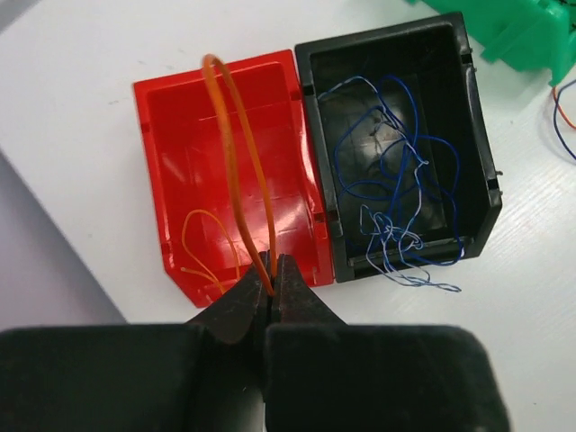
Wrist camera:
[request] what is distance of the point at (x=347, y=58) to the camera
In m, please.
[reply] 0.257m
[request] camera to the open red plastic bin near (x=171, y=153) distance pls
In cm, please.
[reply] 27.3cm
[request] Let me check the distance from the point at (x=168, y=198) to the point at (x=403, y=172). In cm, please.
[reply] 20.1cm
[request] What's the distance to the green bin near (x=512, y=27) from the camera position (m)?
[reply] 0.267m
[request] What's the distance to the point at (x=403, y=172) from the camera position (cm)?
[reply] 31.6cm
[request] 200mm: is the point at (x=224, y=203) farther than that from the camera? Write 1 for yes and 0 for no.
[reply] 1
